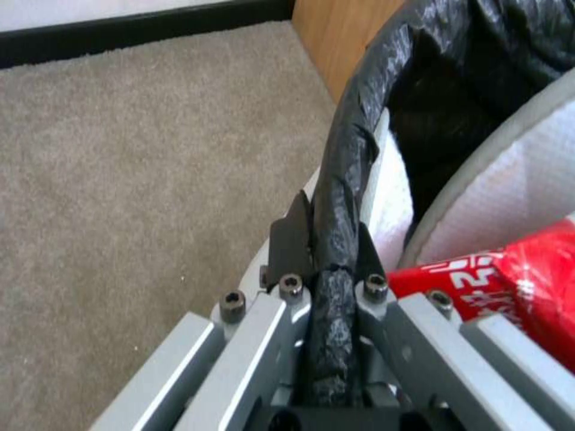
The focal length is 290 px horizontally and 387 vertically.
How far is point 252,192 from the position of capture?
0.561m

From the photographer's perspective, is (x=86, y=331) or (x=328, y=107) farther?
(x=328, y=107)

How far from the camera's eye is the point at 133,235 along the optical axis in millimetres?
475

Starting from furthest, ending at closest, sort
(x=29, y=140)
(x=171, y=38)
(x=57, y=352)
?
(x=171, y=38), (x=29, y=140), (x=57, y=352)

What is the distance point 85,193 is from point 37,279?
0.118 m

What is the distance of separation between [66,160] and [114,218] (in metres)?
0.117

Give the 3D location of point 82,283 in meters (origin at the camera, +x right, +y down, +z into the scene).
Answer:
(-0.303, 0.077, 0.431)

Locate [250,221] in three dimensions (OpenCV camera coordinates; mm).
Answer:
(-68, 10, 538)

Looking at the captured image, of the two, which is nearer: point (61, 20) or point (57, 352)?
point (57, 352)

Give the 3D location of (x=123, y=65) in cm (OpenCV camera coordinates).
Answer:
(-33.3, -22.6, 58.9)

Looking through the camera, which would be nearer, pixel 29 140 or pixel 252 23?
pixel 29 140

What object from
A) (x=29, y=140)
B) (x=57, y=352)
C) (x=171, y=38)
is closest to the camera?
(x=57, y=352)

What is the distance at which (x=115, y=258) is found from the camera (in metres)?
0.455

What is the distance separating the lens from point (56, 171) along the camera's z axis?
48.0 centimetres

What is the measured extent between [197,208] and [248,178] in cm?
10.6

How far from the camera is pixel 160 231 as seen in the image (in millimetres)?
489

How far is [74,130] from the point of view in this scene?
514 mm

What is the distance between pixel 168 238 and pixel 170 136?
0.160 metres

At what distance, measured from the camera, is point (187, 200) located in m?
0.521

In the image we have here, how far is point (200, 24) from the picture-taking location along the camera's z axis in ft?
2.155

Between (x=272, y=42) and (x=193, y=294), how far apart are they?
0.504 meters

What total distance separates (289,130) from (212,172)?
186 millimetres

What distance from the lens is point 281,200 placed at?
1.875 feet
